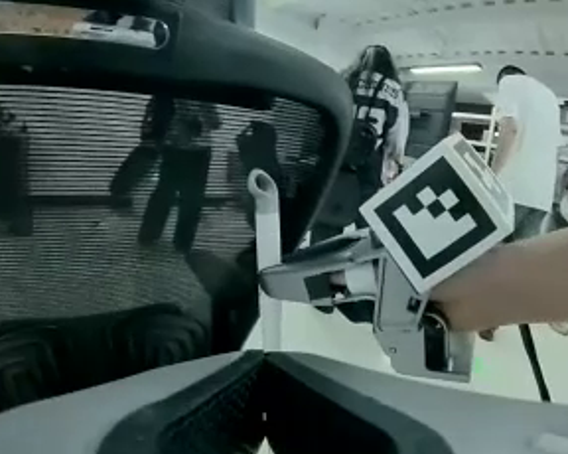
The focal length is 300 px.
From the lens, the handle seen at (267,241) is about 28.2 centimetres away.
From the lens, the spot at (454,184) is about 16.7 centimetres away.
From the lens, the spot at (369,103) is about 144.1 centimetres away.
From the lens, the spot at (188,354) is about 34.7 centimetres away.
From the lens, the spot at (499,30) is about 301.4 centimetres away.
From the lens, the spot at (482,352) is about 149.4 centimetres away.
